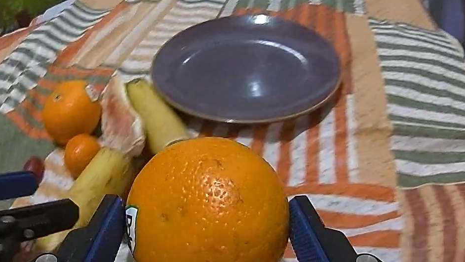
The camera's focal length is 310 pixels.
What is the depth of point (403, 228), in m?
0.161
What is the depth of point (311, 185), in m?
0.215
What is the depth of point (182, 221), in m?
0.095
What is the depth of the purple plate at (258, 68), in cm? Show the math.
Actual size ~ 18.9 cm
Edge pixels: (151, 75), (340, 63)
Size in pixels = sqrt((340 - 151)**2 + (75 - 63)**2) = 189 px
Depth = focal length * actual size / size in pixels = 310 * 18.9 / 189 = 31.0 cm
